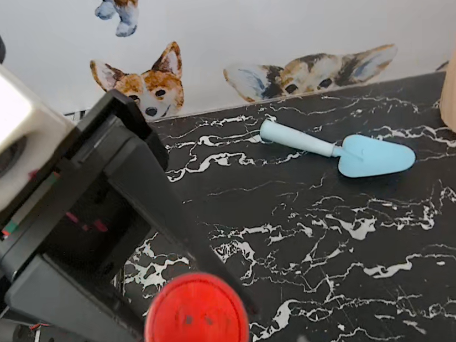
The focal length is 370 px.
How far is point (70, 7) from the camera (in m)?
0.518
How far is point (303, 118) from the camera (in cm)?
57.0
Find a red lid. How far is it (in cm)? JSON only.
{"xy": [197, 315], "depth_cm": 11.4}
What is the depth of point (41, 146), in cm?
10.1
